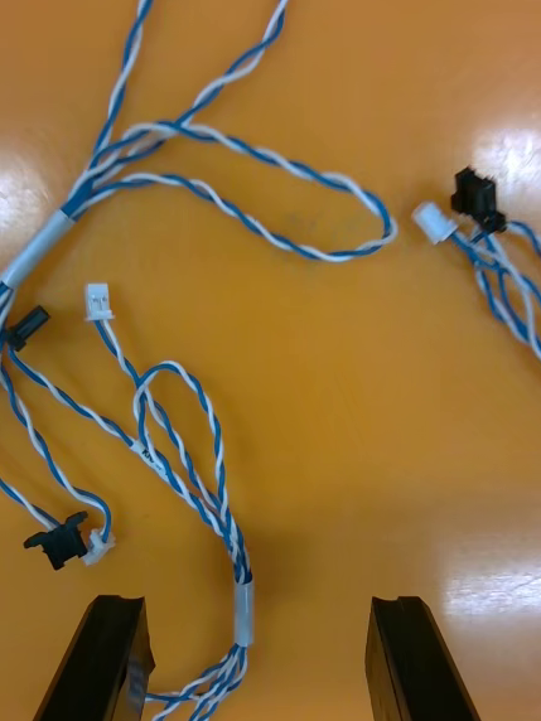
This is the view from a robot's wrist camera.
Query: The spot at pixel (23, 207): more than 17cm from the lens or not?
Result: No.
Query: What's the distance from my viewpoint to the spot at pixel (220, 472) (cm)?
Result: Depth: 11.7cm.
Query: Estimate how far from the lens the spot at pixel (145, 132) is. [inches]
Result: The camera is 4.0in from the spot at pixel (145, 132).
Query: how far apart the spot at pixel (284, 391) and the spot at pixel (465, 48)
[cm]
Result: roughly 8.3cm
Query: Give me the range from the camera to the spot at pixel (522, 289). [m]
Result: I'd say 0.111m.
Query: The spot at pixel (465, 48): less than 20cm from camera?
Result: Yes.
